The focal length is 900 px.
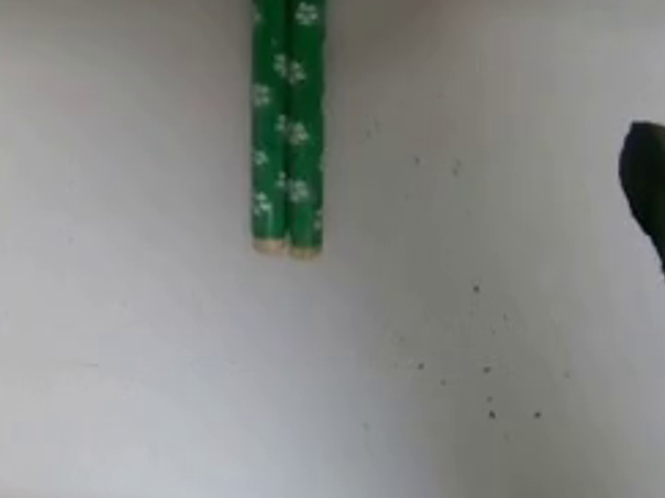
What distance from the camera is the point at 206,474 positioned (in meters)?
0.222

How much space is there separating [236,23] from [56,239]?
0.208ft

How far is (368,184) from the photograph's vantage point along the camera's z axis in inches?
7.65

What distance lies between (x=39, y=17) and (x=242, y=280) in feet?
0.237

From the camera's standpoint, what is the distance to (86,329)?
0.674 feet

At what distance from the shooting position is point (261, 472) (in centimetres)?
22.1

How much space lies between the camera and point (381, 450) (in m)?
0.220

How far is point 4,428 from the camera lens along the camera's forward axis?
0.705ft

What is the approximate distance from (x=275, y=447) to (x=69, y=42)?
10.6 centimetres

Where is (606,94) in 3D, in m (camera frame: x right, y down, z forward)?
(0.055, -0.032, 0.188)

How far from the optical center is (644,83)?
0.187 m

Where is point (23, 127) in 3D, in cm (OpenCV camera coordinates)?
(-6.7, -2.6, 18.6)

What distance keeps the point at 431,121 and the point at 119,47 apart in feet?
0.219

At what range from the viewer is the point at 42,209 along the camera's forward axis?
19.4 cm

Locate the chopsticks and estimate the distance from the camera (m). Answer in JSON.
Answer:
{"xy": [291, 6], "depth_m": 0.178}
